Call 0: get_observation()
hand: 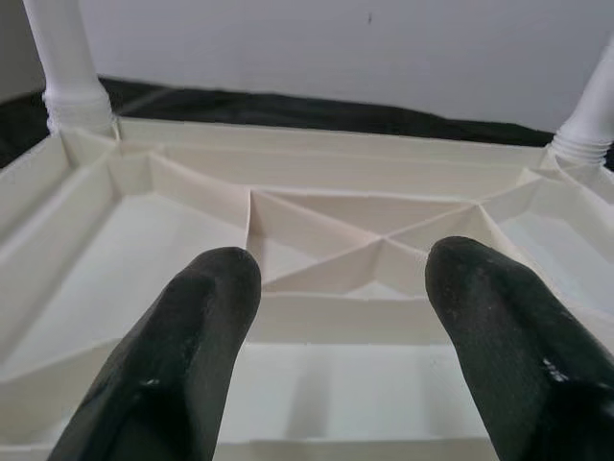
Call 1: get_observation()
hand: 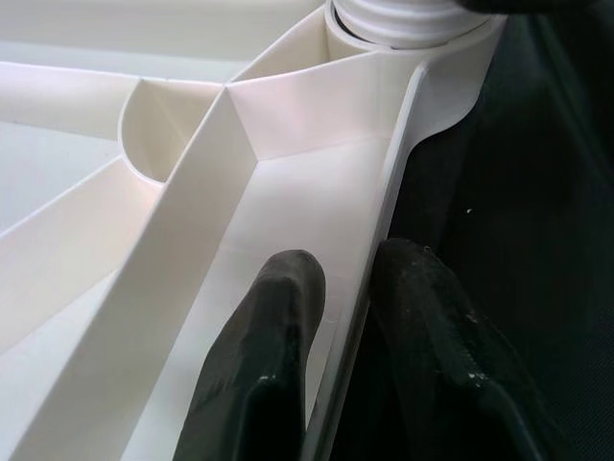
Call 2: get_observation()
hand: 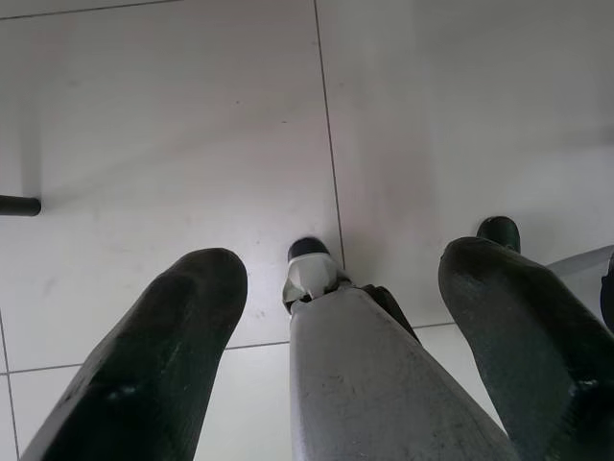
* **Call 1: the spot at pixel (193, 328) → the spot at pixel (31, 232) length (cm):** 6.2
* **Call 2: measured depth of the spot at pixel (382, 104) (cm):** 59.4
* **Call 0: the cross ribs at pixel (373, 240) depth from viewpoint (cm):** 23.6
